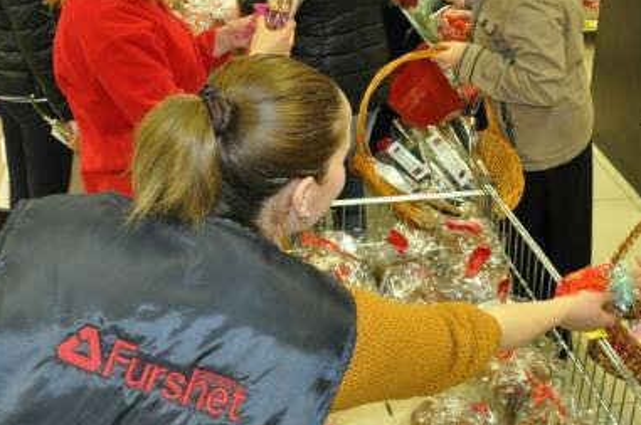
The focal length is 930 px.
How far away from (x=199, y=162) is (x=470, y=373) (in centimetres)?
53

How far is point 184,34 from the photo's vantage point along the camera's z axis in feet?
8.61

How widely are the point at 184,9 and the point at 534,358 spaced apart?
2.62 m

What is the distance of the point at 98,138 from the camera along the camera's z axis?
263cm

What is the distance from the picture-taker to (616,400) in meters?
3.06

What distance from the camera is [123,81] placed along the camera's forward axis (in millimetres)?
2393

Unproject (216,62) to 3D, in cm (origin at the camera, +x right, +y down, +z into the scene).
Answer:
(-35, -50, 308)

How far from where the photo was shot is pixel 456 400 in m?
1.86

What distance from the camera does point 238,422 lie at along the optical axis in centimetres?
122

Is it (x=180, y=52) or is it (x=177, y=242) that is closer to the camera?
(x=177, y=242)

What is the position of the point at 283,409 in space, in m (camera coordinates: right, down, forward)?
(-0.05, 0.25, 1.23)

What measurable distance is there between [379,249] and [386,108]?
205 cm

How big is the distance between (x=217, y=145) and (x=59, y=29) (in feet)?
4.30

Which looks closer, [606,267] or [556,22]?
[606,267]

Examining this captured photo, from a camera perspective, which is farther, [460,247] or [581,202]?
[581,202]

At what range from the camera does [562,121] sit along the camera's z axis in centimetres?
285

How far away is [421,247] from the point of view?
7.44 ft

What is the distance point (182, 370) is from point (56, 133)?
7.50 ft

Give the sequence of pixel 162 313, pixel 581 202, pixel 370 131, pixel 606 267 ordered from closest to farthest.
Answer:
pixel 162 313
pixel 606 267
pixel 581 202
pixel 370 131

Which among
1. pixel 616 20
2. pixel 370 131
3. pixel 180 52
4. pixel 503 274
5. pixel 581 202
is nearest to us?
pixel 503 274

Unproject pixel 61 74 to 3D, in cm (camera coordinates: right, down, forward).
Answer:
(-70, -37, 253)

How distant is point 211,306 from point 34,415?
0.85ft

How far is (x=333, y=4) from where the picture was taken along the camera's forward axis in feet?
9.97
